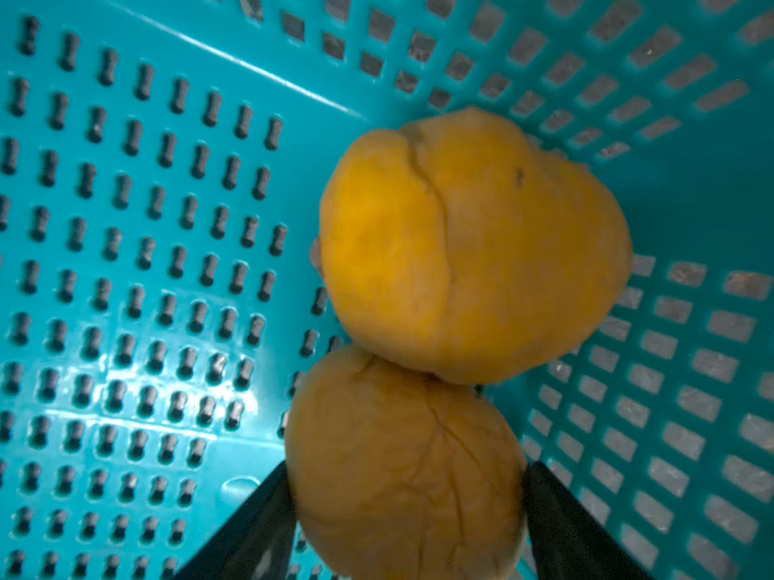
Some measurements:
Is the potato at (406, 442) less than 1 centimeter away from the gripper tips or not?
No
